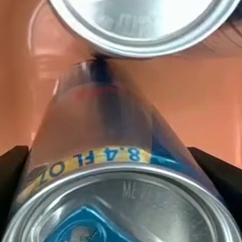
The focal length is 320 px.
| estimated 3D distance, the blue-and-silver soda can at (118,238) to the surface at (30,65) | 16.1 cm. |
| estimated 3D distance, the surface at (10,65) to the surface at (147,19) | 12.5 cm. |
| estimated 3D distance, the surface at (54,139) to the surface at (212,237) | 4.4 cm. |
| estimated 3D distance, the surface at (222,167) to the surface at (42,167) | 5.0 cm. |
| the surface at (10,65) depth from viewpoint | 18.6 cm. |
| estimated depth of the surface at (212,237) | 7.0 cm. |
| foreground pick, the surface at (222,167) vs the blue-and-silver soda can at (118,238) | The blue-and-silver soda can at (118,238). |
